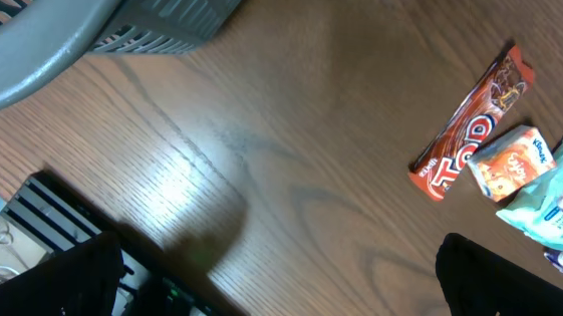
[request] How far are the gripper fingertips from the red snack bar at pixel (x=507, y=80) in centimetres? Format: JSON
[reply] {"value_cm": 34.8}
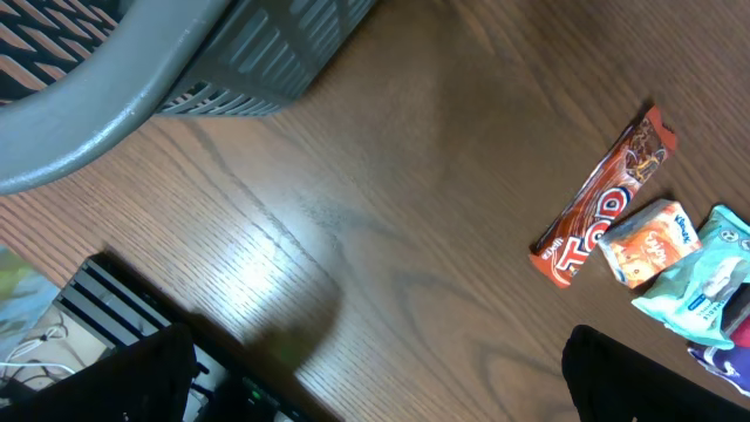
[request] How far are the gripper fingertips from the red snack bar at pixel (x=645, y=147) in centimetres? Format: JSON
[reply] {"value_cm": 34.8}
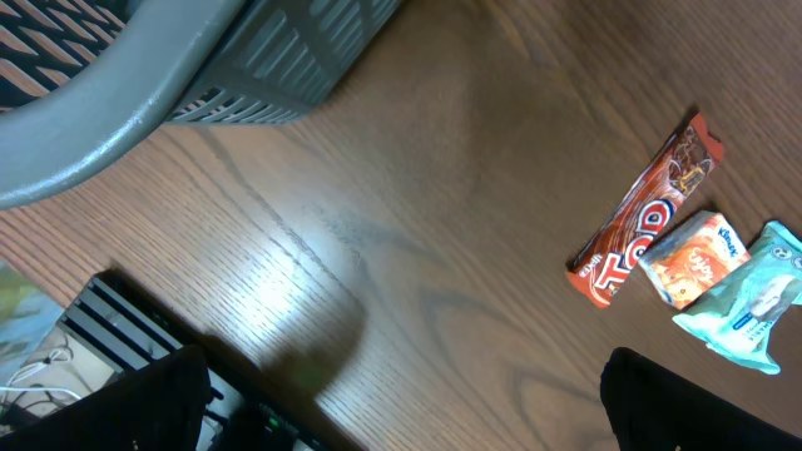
[request] How far are the gripper fingertips from the teal packet in centimetres? Format: JSON
[reply] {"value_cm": 36.9}
